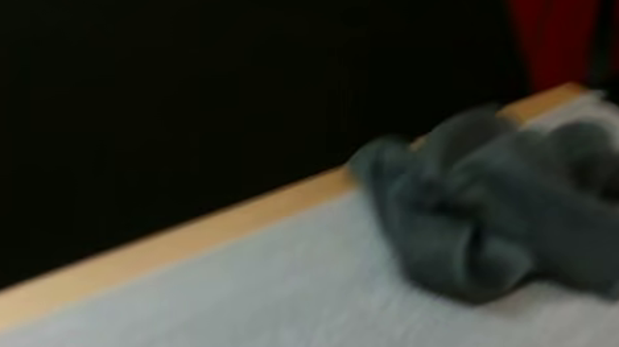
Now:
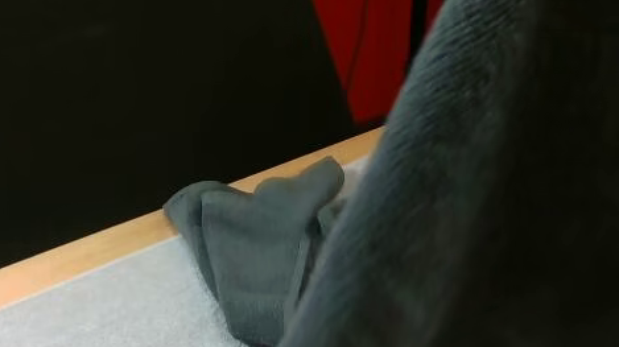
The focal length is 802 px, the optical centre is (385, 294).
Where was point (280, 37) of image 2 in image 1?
[466, 11]
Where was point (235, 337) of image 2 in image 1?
[408, 279]
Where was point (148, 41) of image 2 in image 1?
[339, 19]
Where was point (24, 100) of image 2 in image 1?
[228, 78]
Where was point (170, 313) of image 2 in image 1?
[349, 259]
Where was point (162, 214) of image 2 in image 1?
[346, 169]
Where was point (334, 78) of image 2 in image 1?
[519, 51]
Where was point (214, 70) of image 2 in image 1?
[400, 46]
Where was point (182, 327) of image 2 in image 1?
[359, 272]
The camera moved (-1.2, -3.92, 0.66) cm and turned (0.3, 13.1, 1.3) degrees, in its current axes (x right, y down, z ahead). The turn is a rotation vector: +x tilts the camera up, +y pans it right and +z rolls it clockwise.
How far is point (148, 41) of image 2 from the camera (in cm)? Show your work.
Same point in image 1: (339, 19)
Lens distortion: small
Corrected for the turn = (339, 19) rotated by (-0.3, -13.1, -1.3) degrees = (143, 16)
Disparity in y = 16 - 41 = -25 px
Pixels from centre = 16 - 294 = -278 px
Depth = (focal length · move down - pixels from centre · move ahead) / disparity = (802 · (-3.92) - (-278) · 0.66) / (-25) = (-3143.84 - (-183.48)) / (-25) = -2960.36 / (-25) = 118.4 cm
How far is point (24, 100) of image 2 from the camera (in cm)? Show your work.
Same point in image 1: (228, 78)
Lens distortion: small
Corrected for the turn = (228, 78) rotated by (-0.3, -13.1, -1.3) degrees = (20, 72)
Disparity in y = 72 - 100 = -28 px
Pixels from centre = 72 - 294 = -222 px
Depth = (focal length · move down - pixels from centre · move ahead) / disparity = (802 · (-3.92) - (-222) · 0.66) / (-28) = (-3143.84 - (-146.52)) / (-28) = -2997.32 / (-28) = 107.0 cm
